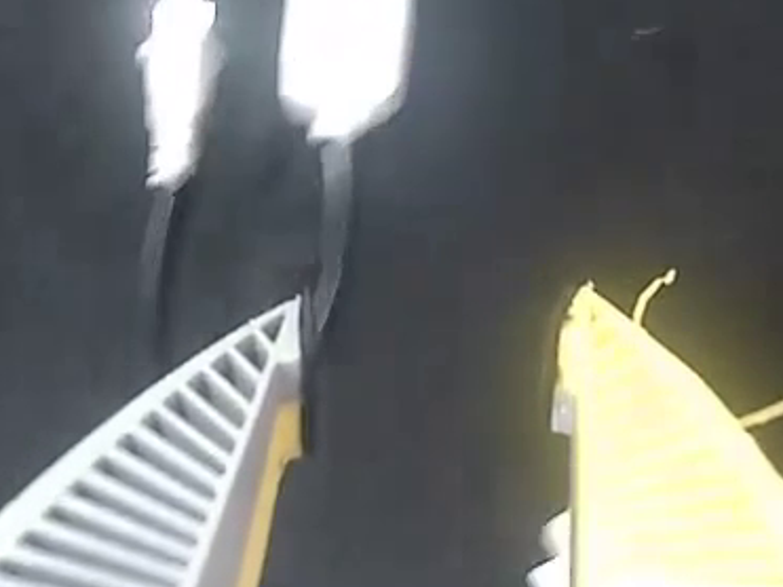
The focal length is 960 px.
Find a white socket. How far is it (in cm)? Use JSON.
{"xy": [349, 34], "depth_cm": 28.8}
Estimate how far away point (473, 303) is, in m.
0.257
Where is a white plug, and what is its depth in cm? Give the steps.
Position in the image: (178, 74)
Endpoints: (142, 86), (214, 86)
Size in the image = 214 − 142 = 72 px
Physical size ≈ 2.1 cm
Depth = focal length × physical size / size in the image = 960 × 2.1 / 72 = 28.0 cm
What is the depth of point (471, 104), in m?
0.285
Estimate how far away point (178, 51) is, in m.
0.287
